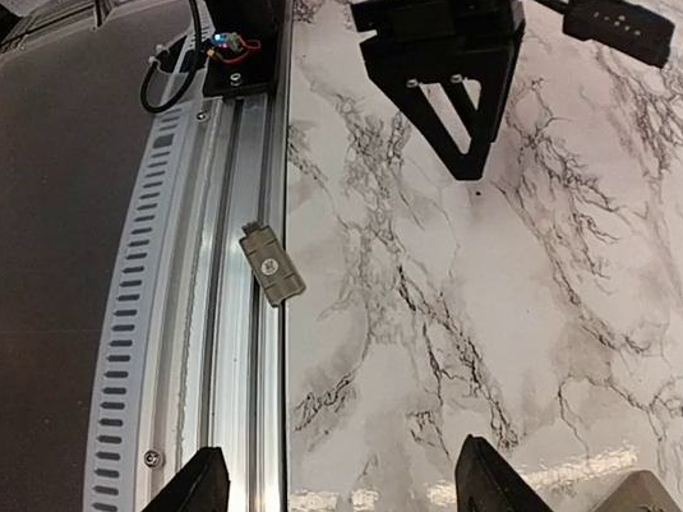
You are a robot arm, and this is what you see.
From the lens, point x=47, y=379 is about 0.251 metres away.
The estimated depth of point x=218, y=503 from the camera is 0.083 metres.
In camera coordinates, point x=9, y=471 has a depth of 0.217 metres.
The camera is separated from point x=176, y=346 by 0.256 metres.
